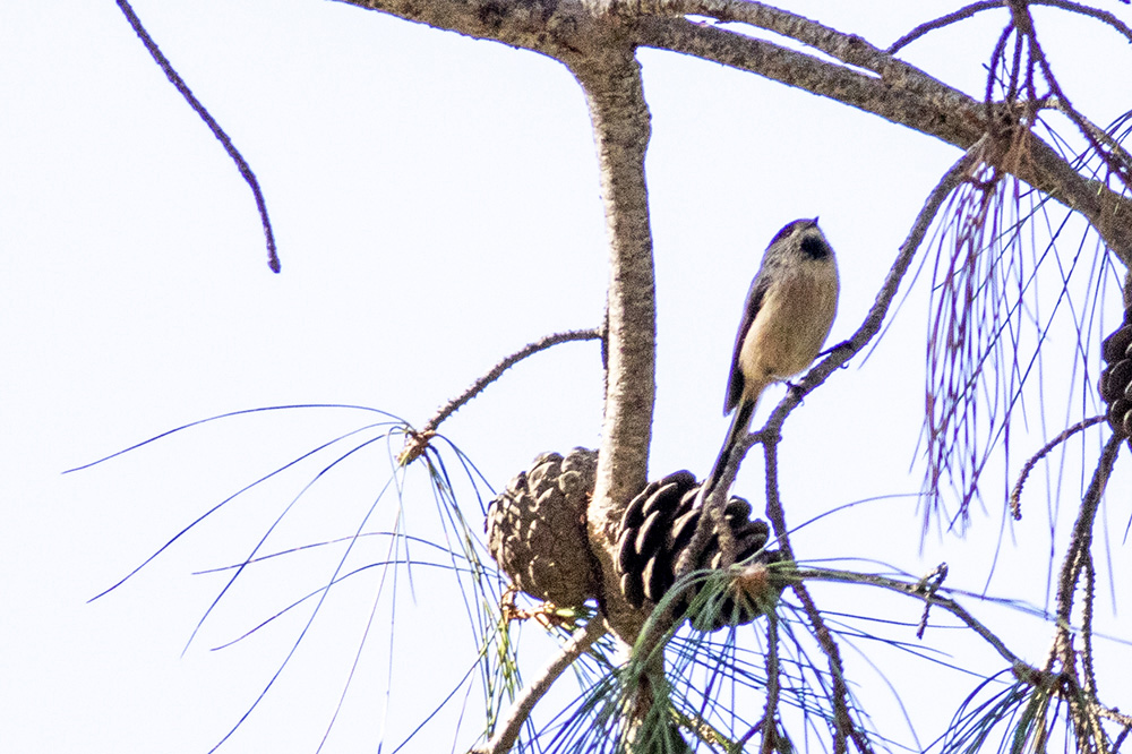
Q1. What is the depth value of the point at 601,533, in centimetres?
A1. 63.4 cm

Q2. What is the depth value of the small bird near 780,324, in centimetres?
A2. 82.3 cm

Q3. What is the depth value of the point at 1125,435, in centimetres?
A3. 55.1 cm

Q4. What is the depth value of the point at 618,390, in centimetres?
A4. 62.5 cm

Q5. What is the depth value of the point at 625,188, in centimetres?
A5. 60.1 cm

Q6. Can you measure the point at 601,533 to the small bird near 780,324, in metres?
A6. 0.216 m

